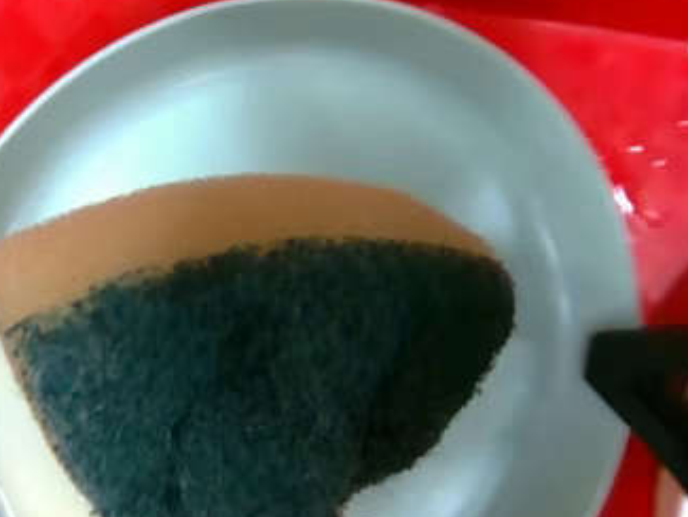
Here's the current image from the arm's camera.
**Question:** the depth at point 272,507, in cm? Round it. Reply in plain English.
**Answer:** Point 272,507 appears at a camera distance of 7 cm.

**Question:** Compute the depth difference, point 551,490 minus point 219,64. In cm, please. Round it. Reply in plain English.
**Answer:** The additional distance from the camera to point 551,490, beyond point 219,64, is 4 cm.

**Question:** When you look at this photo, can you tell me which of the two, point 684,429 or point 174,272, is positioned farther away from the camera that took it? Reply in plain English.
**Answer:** Of point 684,429 and point 174,272, the one sitting further away is point 684,429.

